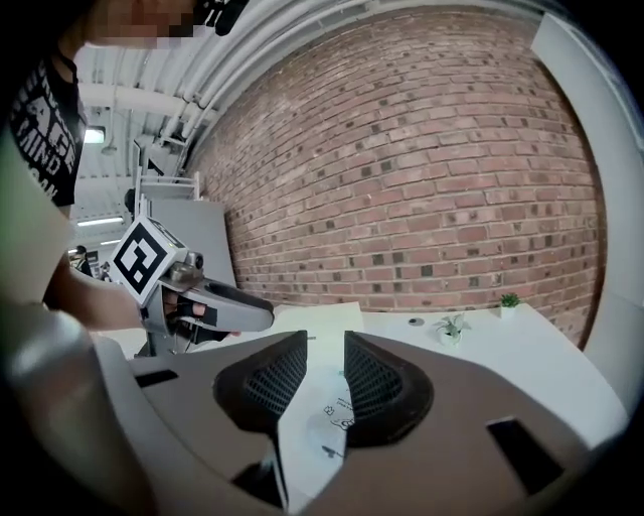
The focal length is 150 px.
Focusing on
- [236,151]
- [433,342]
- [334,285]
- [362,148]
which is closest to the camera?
[433,342]

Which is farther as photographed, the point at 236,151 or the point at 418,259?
the point at 236,151

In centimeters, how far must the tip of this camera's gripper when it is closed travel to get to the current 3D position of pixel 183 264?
16.8

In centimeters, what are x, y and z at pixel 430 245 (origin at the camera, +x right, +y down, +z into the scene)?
(38.6, -4.1, 48.7)

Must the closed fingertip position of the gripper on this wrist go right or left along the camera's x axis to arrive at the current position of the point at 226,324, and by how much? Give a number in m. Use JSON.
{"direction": "left", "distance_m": 0.096}

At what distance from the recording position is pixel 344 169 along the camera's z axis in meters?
0.594

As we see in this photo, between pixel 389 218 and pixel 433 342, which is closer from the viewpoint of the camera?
pixel 433 342

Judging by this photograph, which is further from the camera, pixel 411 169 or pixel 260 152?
pixel 260 152

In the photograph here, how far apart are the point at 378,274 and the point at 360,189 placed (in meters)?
0.353

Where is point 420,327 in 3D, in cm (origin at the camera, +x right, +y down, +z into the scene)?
(33.0, 24.3, 44.5)

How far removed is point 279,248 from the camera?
85.0cm

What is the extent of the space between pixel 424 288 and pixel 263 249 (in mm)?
889

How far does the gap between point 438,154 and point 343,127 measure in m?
0.414

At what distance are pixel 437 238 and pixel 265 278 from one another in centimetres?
96.0

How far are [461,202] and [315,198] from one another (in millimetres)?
597

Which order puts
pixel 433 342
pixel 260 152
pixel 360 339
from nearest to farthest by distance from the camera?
pixel 360 339 → pixel 433 342 → pixel 260 152

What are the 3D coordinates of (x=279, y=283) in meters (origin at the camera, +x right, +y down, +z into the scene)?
(-0.276, 0.166, 0.901)

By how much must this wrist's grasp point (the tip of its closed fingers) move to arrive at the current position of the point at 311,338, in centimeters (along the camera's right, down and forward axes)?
(-3.1, 19.0, 31.4)

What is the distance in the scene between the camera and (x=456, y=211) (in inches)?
16.63

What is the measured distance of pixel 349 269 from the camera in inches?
25.94

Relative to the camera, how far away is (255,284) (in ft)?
3.391

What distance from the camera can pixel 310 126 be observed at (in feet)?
2.070

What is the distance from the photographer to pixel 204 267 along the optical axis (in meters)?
0.850

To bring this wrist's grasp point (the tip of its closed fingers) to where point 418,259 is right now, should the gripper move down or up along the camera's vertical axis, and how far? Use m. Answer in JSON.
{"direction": "up", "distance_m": 0.042}

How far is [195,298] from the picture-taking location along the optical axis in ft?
0.389

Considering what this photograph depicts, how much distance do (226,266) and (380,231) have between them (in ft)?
3.423

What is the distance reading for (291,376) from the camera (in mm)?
84
